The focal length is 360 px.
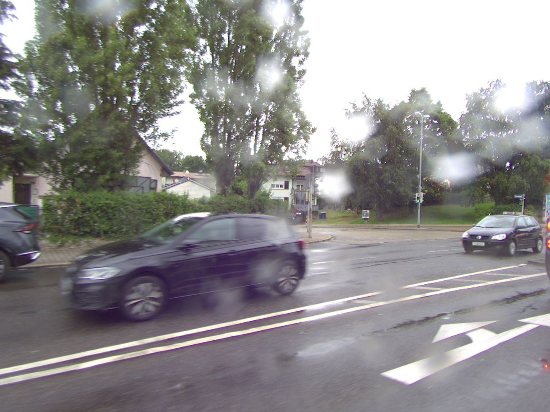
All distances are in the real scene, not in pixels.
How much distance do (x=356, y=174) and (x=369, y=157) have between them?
3009mm

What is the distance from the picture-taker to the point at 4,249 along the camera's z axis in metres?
7.18

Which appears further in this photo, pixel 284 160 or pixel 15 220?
pixel 284 160

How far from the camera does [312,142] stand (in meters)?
20.6

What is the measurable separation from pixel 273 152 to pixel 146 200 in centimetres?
665

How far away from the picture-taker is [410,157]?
47.6m

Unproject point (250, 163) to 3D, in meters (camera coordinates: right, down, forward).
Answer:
(-1.12, -1.84, 16.13)

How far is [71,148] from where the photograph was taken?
11328 mm

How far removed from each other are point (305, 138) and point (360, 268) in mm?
12926

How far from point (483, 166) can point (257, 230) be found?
50.2m

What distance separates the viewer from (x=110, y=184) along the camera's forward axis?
1317cm

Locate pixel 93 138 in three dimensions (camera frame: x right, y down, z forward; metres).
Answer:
(-5.55, -1.99, 10.93)

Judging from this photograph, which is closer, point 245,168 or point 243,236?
point 243,236

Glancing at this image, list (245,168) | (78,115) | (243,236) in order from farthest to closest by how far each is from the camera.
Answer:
1. (245,168)
2. (78,115)
3. (243,236)

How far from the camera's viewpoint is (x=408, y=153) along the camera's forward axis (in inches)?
1864

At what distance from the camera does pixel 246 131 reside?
1814 centimetres

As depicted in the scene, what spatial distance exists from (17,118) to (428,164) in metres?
46.7

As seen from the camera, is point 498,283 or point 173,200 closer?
point 498,283

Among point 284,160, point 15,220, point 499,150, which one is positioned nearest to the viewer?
point 15,220

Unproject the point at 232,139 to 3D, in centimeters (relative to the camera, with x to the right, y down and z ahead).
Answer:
(-204, -313, 1736)

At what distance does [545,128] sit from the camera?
141ft

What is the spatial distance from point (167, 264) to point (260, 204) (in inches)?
523

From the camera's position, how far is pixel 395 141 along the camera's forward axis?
4532 centimetres
